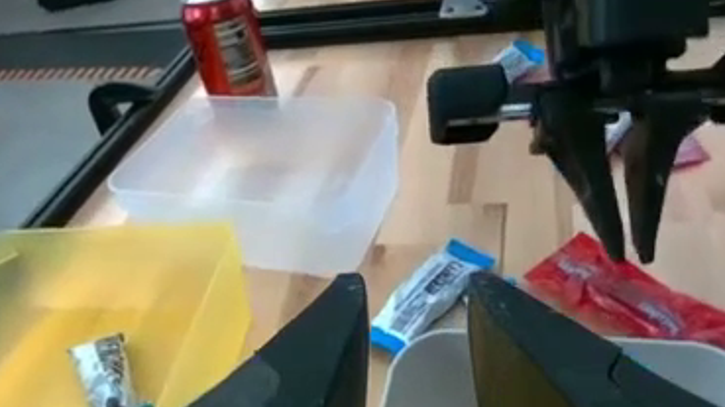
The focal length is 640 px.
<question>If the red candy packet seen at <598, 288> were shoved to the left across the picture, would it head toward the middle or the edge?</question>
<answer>the middle</answer>
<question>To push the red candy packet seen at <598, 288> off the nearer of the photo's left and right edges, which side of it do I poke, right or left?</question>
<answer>left</answer>
